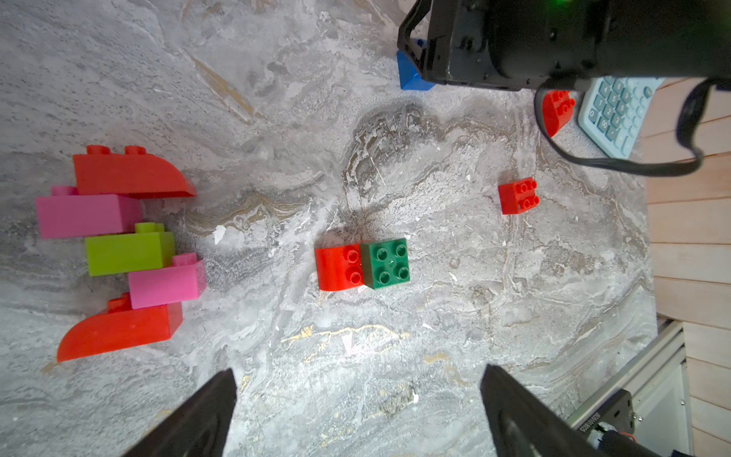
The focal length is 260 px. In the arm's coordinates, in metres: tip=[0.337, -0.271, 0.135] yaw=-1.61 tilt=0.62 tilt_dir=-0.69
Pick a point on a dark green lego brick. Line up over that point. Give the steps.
Dark green lego brick: at (384, 256)
Going straight down, the gripper lands at: (299, 304)
Offset right in the image ≈ 0.053 m
Offset up in the image ≈ 0.037 m
Image right, in the arm's axes = (cos(yaw), sin(yaw)) = (cos(-1.61), sin(-1.61)) = (-0.039, -0.999)
Image up, in the arm's axes = (-sin(yaw), cos(yaw)) = (0.999, -0.039)
Move = offset right · image right + offset up · image up = 0.053 · (-0.039, -0.999) + 0.037 · (0.999, -0.039) = (0.035, -0.054) m
Goal = tip + move = (0.337, -0.271) + (0.035, -0.054) = (0.372, -0.325) m
Length of the move = √(0.035² + (-0.054)²) = 0.064 m
Already lined up (within 0.02 m)? 0.064 ≥ 0.02, so no
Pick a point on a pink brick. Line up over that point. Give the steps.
Pink brick: at (72, 214)
Going straight down, the gripper lands at: (299, 304)
Offset right in the image ≈ -0.120 m
Offset up in the image ≈ 0.060 m
Image right, in the arm's axes = (cos(yaw), sin(yaw)) = (cos(-1.61), sin(-1.61)) = (-0.039, -0.999)
Image up, in the arm's axes = (-sin(yaw), cos(yaw)) = (0.999, -0.039)
Move = offset right · image right + offset up · image up = -0.120 · (-0.039, -0.999) + 0.060 · (0.999, -0.039) = (0.065, 0.118) m
Goal = tip + move = (0.337, -0.271) + (0.065, 0.118) = (0.402, -0.153) m
Length of the move = √(0.065² + 0.118²) = 0.135 m
Already lined up (within 0.02 m)? 0.135 ≥ 0.02, so no
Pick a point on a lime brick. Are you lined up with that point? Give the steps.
Lime brick: at (138, 251)
Going straight down, the gripper lands at: (299, 304)
Offset right in the image ≈ -0.094 m
Offset up in the image ≈ 0.042 m
Image right, in the arm's axes = (cos(yaw), sin(yaw)) = (cos(-1.61), sin(-1.61)) = (-0.039, -0.999)
Image up, in the arm's axes = (-sin(yaw), cos(yaw)) = (0.999, -0.039)
Move = offset right · image right + offset up · image up = -0.094 · (-0.039, -0.999) + 0.042 · (0.999, -0.039) = (0.046, 0.092) m
Goal = tip + move = (0.337, -0.271) + (0.046, 0.092) = (0.383, -0.179) m
Length of the move = √(0.046² + 0.092²) = 0.103 m
Lined up (within 0.02 m)? 0.103 ≥ 0.02, so no
